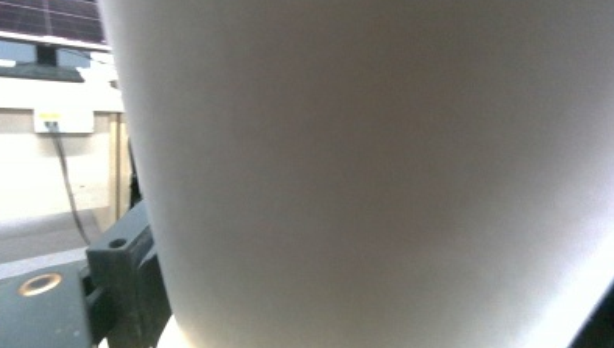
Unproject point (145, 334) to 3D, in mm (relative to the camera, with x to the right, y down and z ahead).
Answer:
(-37, 37, 78)

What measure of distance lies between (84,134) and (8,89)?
259 mm

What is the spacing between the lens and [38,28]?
130.1 centimetres

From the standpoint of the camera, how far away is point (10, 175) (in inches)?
47.34

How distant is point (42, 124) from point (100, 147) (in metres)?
0.207

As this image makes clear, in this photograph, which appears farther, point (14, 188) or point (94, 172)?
point (94, 172)

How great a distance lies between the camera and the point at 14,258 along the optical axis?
4.455 ft

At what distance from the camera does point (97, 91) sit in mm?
1289

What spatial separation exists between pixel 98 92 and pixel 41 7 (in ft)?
1.303

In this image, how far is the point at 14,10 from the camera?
4.064ft

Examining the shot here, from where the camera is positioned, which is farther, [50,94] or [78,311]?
[50,94]

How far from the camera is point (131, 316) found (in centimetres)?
7.6

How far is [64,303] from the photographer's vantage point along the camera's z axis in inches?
2.55

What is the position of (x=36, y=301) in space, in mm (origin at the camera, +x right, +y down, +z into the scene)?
(-52, 25, 65)

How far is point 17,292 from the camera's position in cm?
6.7

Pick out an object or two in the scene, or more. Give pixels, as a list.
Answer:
- cup wall (385, 170)

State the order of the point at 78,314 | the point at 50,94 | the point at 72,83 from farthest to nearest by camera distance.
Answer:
the point at 72,83, the point at 50,94, the point at 78,314
